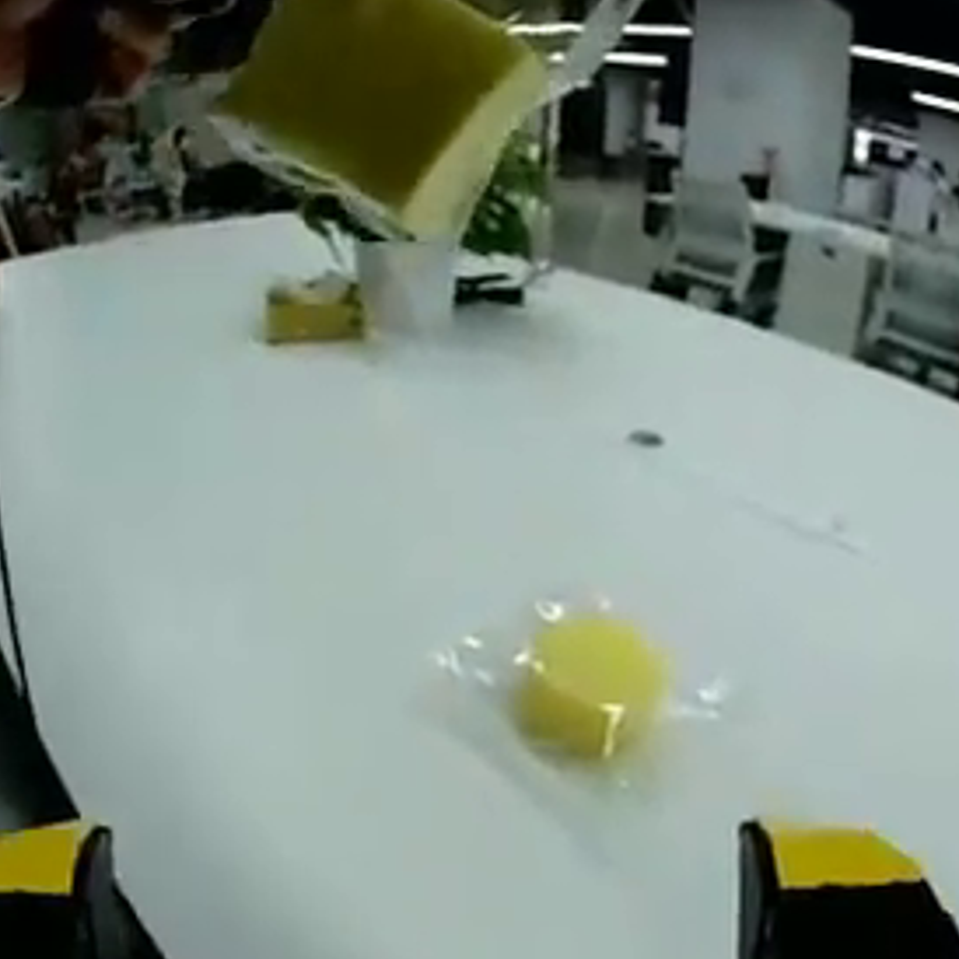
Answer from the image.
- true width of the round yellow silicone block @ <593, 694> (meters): 0.072
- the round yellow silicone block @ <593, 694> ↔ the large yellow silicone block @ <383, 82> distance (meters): 0.293
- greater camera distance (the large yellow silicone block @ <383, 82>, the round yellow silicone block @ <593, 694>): round yellow silicone block
